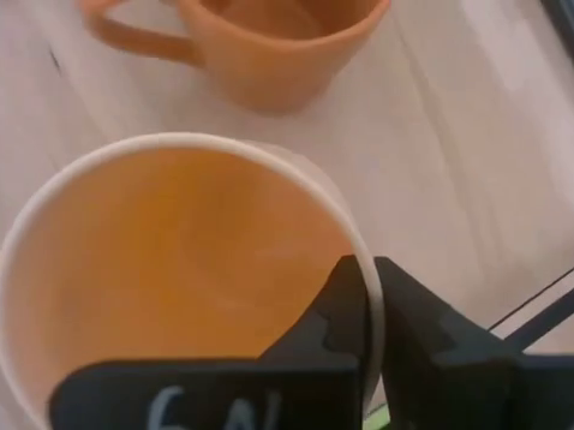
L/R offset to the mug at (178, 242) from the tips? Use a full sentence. For the fingers to line up with the mug at (178, 242), the hand should shift 6.9 centimeters left.
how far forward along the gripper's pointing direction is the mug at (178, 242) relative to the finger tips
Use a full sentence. Counting only the direction the gripper points, the mug at (178, 242) is ahead of the jaw tips by 4.0 centimeters.
